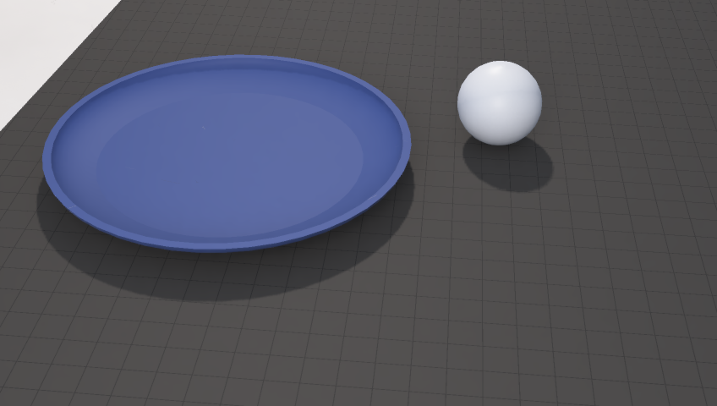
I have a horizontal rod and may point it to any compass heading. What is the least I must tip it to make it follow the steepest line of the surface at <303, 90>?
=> 21 degrees
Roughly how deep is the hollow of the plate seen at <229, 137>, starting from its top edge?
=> 1.1 cm
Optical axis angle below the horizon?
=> 35 degrees
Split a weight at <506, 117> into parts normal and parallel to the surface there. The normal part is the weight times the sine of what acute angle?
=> 12 degrees
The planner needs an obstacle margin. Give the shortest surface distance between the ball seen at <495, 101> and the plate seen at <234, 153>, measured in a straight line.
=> 2.5 cm
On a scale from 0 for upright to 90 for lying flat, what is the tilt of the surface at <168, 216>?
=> 90 degrees
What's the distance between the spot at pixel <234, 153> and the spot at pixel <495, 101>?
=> 12.3 cm
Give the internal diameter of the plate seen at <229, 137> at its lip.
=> 15.9 cm
